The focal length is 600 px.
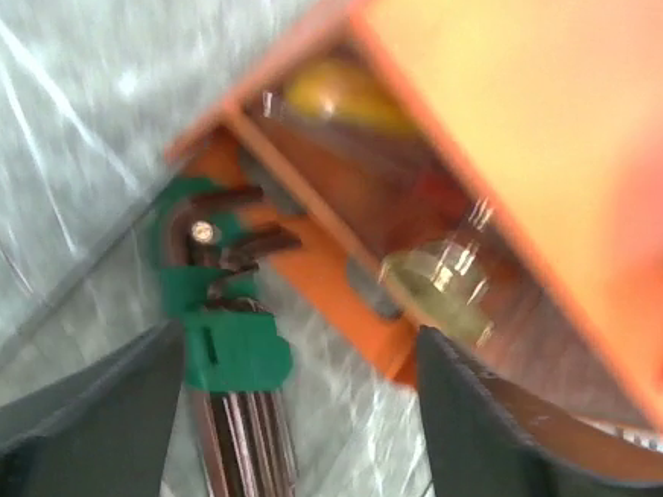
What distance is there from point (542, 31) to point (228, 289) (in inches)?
5.62

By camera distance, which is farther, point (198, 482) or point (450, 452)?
point (198, 482)

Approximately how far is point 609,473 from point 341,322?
232 mm

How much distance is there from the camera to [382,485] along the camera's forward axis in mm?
304

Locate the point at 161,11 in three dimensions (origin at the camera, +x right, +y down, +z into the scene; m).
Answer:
(-0.074, -0.104, 0.262)

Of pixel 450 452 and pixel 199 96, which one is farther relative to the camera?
pixel 199 96

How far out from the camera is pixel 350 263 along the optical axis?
0.29m

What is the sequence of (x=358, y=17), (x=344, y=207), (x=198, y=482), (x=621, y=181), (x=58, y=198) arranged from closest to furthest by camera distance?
1. (x=358, y=17)
2. (x=621, y=181)
3. (x=344, y=207)
4. (x=58, y=198)
5. (x=198, y=482)

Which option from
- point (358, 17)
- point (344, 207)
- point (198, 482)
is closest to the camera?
point (358, 17)

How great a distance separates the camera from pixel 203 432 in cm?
24.2

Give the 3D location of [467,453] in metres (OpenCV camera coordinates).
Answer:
(0.022, 0.034, 0.097)

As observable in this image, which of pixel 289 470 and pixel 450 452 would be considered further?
pixel 289 470

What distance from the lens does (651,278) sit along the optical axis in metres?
0.19

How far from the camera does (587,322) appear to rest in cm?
16.7

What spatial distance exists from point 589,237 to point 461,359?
7.7 centimetres

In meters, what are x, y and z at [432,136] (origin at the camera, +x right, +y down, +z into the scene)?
(0.024, -0.027, 0.143)

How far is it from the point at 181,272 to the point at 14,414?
0.14 m

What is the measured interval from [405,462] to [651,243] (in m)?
0.18

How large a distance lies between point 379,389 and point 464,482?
0.691 feet

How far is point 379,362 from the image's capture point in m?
0.30

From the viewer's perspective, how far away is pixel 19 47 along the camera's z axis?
229 millimetres

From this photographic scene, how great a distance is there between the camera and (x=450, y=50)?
146mm

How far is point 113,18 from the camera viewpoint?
0.25 m
